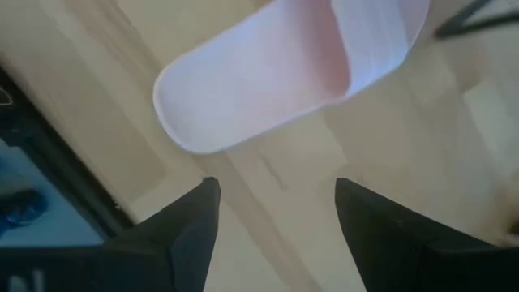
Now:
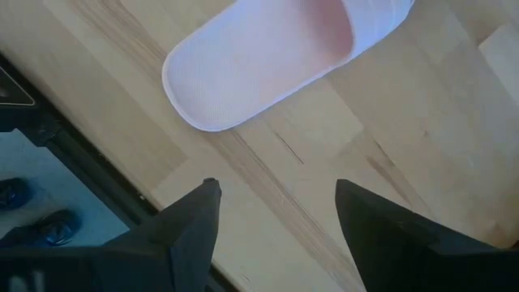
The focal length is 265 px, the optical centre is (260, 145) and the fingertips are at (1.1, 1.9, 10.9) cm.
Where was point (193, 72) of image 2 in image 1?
[186, 90]
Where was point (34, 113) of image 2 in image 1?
[10, 112]
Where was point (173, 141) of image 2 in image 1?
[157, 158]
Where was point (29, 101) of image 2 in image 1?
[6, 100]
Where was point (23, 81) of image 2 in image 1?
[6, 80]
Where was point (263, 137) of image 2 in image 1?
[250, 162]
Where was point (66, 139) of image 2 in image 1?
[44, 143]
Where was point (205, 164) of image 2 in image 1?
[188, 183]
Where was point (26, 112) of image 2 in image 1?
[3, 112]
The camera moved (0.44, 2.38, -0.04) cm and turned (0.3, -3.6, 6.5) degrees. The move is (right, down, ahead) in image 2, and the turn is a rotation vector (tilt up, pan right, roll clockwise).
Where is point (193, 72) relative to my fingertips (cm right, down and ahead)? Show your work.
In image 1: (186, 90)
Lens distortion: small
With the camera's turn undone = (186, 90) rotated by (-0.3, 3.6, -6.5) degrees = (198, 100)
Shift in y = 100 − 72 = 28 px
Pixels from centre = 100 − 145 = -45 px
Depth = (focal length × move down − pixels from centre × move ahead) ÷ shift = (265 × 2.38 − (-45) × (-0.04)) ÷ 28 = (630.7 − 1.8) ÷ 28 = 628.9 ÷ 28 = 22.5 cm
Right of the camera = (x − centre x) × depth ÷ focal length = (193 − 260) × 22.5 ÷ 265 = -5.7 cm
Down from the camera = (y − centre y) × depth ÷ focal length = (72 − 145) × 22.5 ÷ 265 = -6.2 cm
From the fingertips = (right, down, depth) − fingertips = (-5.7, -6.2, 22.5) − (1.1, 1.9, 10.9) = (-6.8, -8.1, 11.6) cm
Between the fingers? no
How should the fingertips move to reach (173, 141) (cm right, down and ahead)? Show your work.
In image 1: (157, 158)
Lens distortion: small
With the camera's turn undone = (157, 158) rotated by (-0.3, 3.6, -6.5) degrees = (178, 169)
Shift in y = 169 − 141 = 28 px
Pixels from centre = 169 − 145 = 24 px
Depth = (focal length × move down − pixels from centre × move ahead) ÷ shift = (265 × 2.38 − 24 × (-0.04)) ÷ 28 = (630.7 − (-0.96)) ÷ 28 = 631.66 ÷ 28 = 22.6 cm
Right of the camera = (x − centre x) × depth ÷ focal length = (173 − 260) × 22.6 ÷ 265 = -7.4 cm
Down from the camera = (y − centre y) × depth ÷ focal length = (141 − 145) × 22.6 ÷ 265 = -0.3 cm
From the fingertips = (right, down, depth) − fingertips = (-7.4, -0.3, 22.6) − (1.1, 1.9, 10.9) = (-8.5, -2.2, 11.7) cm
Between the fingers? no
